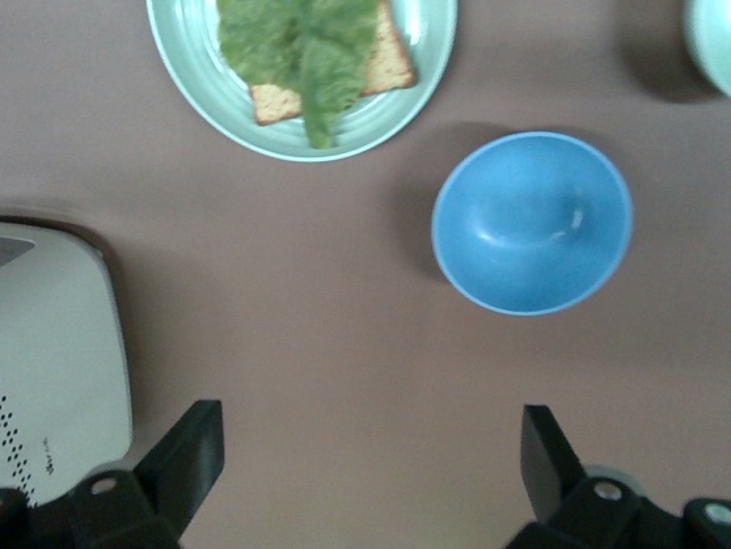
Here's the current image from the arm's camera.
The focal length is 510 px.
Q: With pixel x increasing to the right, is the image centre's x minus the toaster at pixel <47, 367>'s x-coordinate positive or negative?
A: positive
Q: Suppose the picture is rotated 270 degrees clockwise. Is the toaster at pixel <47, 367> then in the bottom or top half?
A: bottom
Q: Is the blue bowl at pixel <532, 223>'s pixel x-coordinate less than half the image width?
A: no
